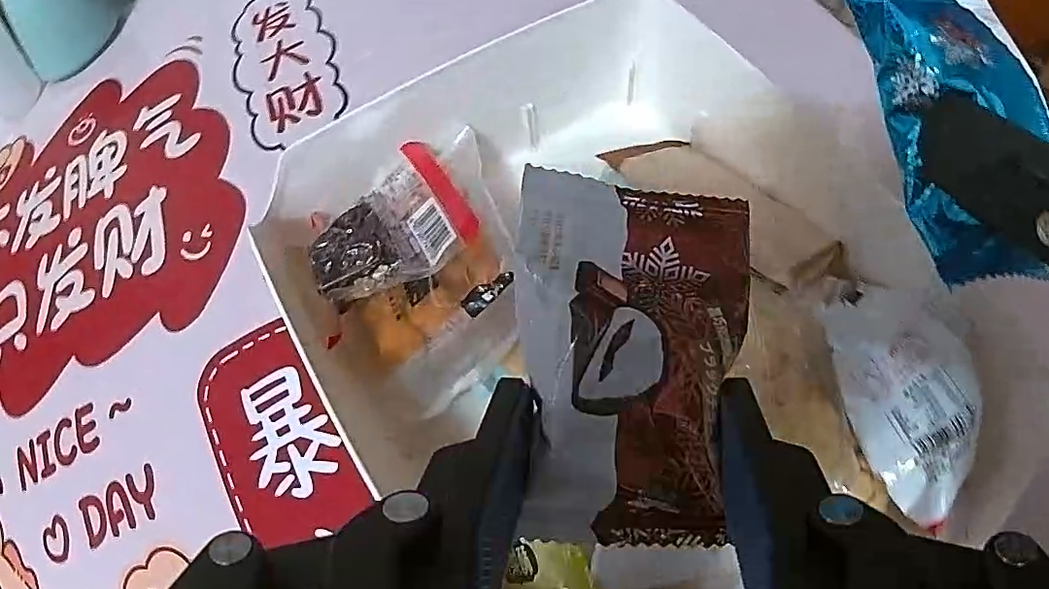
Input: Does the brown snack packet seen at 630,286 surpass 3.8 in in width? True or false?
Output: False.
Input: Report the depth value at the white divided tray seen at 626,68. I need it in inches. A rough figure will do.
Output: Close to 14 in.
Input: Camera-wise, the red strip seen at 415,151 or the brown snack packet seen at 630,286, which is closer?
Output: The brown snack packet sits closer.
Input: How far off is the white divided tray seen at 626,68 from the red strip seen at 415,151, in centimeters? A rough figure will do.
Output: ~14 cm
